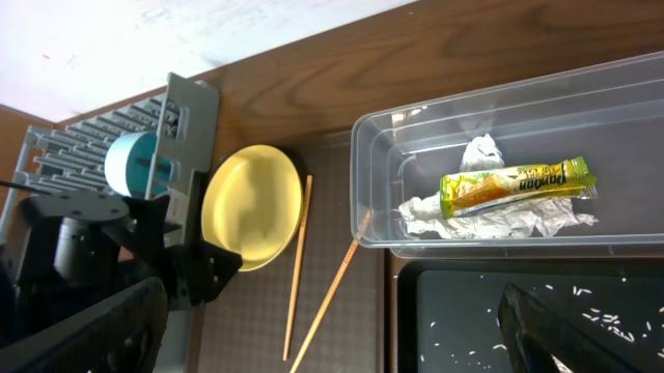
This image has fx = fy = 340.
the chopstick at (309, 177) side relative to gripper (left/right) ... Left.
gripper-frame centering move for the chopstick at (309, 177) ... Left 29 mm, then down 114 mm.
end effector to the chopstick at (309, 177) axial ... 359 mm.
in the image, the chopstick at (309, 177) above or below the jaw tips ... Above.
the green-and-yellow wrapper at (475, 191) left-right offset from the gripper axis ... Right 143 mm.
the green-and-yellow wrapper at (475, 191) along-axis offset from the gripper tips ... 228 mm.
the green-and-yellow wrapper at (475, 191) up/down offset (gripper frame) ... Down 72 mm.
